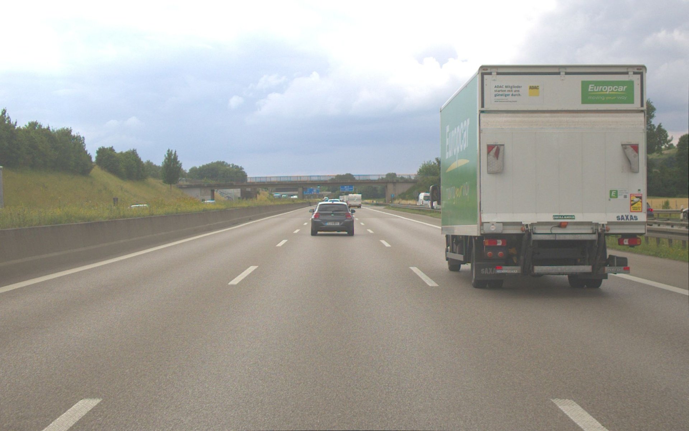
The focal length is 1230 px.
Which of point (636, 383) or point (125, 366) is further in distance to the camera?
point (125, 366)

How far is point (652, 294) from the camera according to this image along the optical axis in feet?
63.5

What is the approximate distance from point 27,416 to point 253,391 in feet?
6.00

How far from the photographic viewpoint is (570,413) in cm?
867

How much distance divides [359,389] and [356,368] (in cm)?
119

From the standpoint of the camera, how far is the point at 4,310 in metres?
16.3

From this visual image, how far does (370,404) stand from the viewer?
9.08 m

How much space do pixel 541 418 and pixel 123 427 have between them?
2.85 metres

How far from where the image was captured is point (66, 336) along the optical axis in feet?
44.0

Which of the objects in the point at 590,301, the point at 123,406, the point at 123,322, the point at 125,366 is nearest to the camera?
the point at 123,406

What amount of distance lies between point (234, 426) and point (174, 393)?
149 cm

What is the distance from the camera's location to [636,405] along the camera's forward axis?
899 centimetres

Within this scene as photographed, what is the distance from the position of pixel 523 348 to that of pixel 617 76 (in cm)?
619

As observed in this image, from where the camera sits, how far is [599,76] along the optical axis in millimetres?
17316

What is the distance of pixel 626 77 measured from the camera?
1736cm

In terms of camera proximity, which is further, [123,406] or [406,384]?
[406,384]

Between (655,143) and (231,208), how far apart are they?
5099 centimetres

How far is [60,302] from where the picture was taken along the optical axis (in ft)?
57.4

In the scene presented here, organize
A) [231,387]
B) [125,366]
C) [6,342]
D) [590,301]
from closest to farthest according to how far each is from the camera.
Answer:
[231,387], [125,366], [6,342], [590,301]

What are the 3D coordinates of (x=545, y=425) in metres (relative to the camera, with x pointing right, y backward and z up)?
(1.37, -8.31, -1.44)

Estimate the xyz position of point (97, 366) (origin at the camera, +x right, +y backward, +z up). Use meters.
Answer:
(-2.20, -11.09, -1.39)

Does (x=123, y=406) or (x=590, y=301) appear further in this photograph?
(x=590, y=301)

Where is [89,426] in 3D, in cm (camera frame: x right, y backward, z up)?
(-168, -816, -142)
